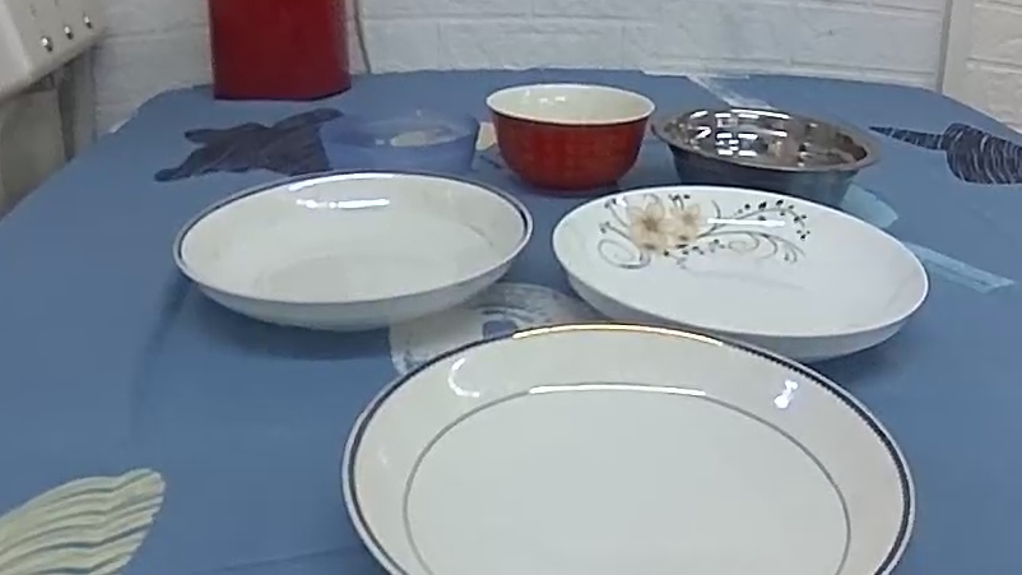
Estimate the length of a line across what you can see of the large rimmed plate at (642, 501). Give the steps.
Physical size ≈ 17.2 cm
Opposite edges: (345, 499), (913, 499)
Size in the image = 913 - 345 = 568 px
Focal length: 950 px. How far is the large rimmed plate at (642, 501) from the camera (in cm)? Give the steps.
Depth = focal length * physical size / size in the image = 950 * 17.2 / 568 = 28.8 cm
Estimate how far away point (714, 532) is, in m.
0.296
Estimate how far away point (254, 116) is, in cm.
79.6
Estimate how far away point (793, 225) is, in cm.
50.1
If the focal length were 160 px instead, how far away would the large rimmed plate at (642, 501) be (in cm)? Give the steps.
Depth = focal length * physical size / size in the image = 160 * 17.2 / 568 = 4.8 cm
